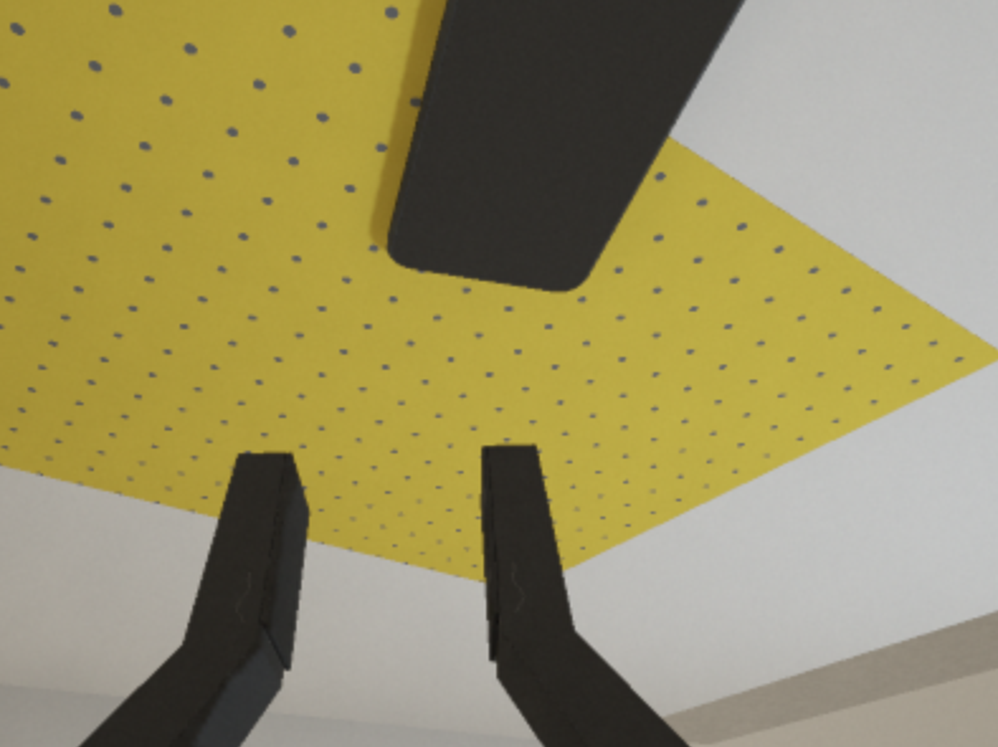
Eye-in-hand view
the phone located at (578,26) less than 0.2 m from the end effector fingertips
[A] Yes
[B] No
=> A
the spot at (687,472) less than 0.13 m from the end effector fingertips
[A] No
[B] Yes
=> A
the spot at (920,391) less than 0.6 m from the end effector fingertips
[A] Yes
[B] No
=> A
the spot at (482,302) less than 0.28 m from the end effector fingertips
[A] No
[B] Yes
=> B
